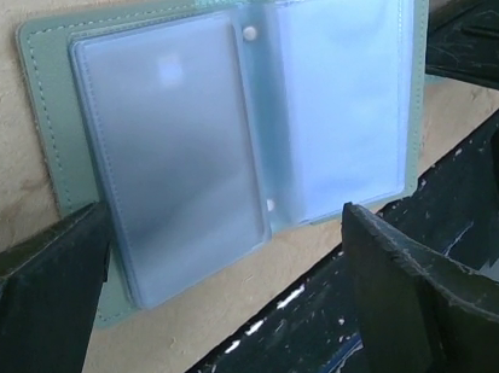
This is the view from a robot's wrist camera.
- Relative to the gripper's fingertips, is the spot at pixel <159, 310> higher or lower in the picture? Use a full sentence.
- The spot at pixel <159, 310> is lower in the picture.
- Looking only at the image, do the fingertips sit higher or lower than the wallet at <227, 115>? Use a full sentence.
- In the image, the fingertips appear lower than the wallet at <227, 115>.
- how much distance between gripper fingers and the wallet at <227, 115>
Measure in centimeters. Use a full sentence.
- The distance separating the wallet at <227, 115> from the fingertips is 3.8 cm.
